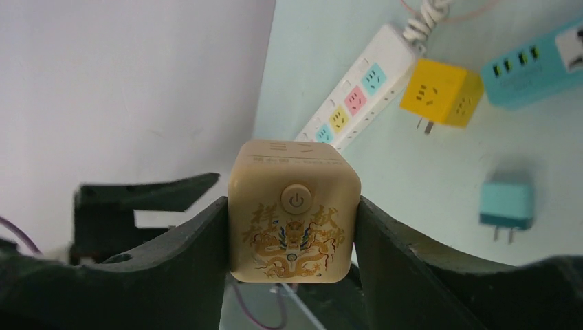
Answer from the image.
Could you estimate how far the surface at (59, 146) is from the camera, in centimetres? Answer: 59.9 cm
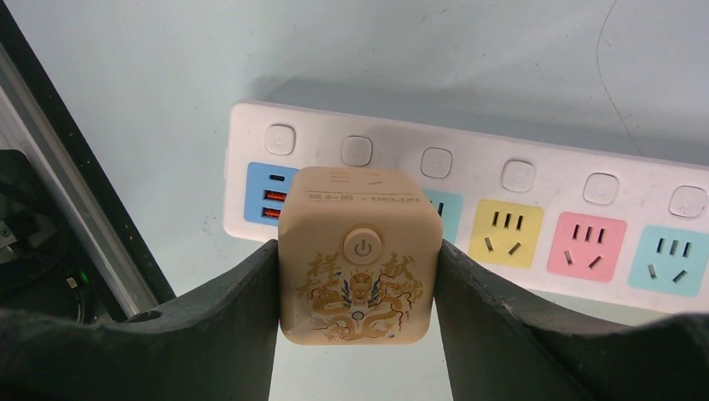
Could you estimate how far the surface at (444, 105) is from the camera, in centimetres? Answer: 21.1 cm
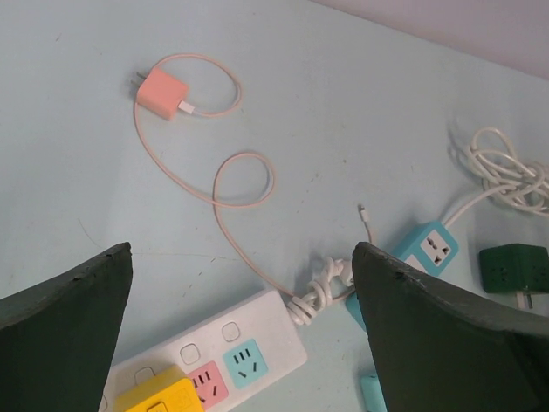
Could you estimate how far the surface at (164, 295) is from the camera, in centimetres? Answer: 36.0 cm
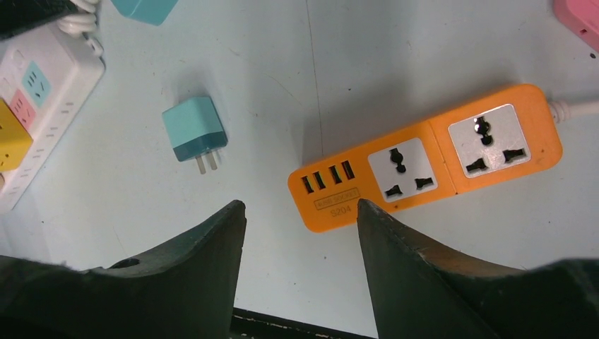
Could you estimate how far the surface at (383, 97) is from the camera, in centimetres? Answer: 21.2 cm
